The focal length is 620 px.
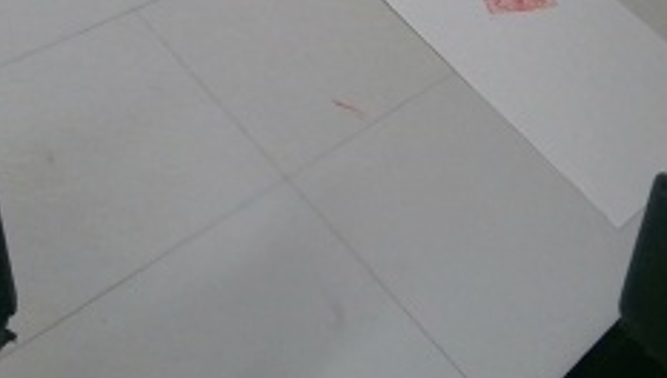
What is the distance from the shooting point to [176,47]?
23.5cm

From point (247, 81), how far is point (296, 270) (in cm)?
7.8

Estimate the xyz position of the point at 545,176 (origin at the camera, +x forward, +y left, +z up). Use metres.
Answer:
(0.247, -0.080, 0.004)

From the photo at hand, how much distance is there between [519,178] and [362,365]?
0.100m

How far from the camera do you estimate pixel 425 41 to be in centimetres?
27.0

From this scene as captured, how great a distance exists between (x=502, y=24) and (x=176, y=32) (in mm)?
142

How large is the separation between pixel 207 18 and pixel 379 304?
0.429 ft

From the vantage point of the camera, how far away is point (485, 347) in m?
0.201

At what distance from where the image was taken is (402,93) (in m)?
0.251

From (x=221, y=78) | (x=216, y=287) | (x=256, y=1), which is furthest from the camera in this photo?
(x=256, y=1)

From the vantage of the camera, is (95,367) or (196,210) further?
(196,210)

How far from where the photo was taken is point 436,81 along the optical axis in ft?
0.850

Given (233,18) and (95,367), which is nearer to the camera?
(95,367)

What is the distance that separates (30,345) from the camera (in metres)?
0.164

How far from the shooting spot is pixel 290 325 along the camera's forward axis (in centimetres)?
18.8

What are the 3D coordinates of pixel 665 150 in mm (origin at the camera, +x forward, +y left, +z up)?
(271, -135, 15)

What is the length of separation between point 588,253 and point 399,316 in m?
0.080

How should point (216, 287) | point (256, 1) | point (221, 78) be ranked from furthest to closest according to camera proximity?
point (256, 1)
point (221, 78)
point (216, 287)

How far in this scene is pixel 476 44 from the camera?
0.905 feet

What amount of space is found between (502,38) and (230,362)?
0.611 feet

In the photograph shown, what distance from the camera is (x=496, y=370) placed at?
198mm

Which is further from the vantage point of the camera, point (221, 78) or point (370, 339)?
point (221, 78)

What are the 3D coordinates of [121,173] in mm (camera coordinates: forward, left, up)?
(201, 70, 5)
